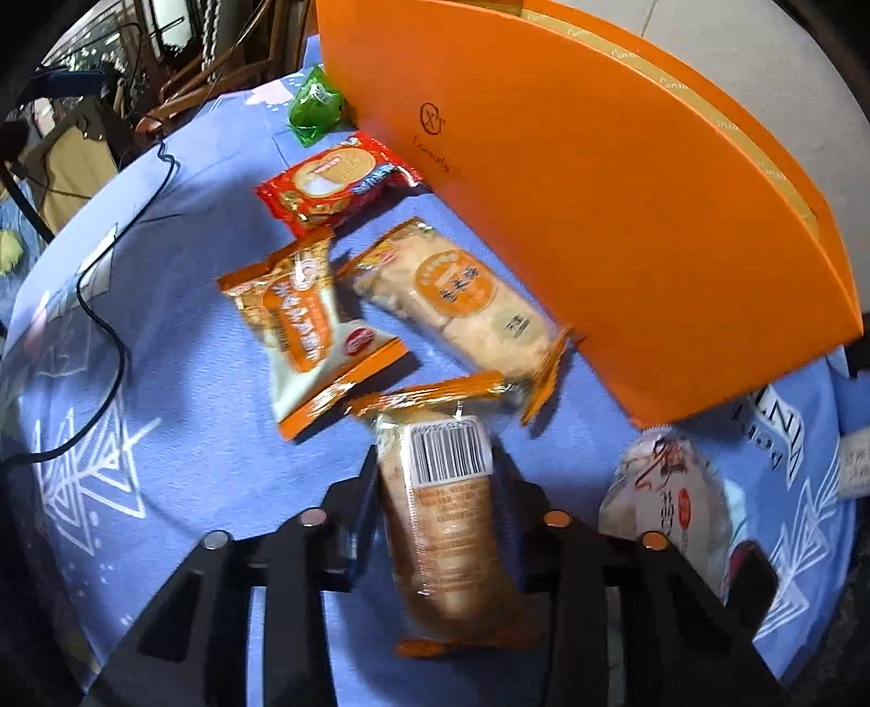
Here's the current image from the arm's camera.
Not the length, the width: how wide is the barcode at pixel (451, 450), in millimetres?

27 mm

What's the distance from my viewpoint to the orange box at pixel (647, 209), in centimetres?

7.5 cm

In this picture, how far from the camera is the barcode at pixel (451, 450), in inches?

4.2 in

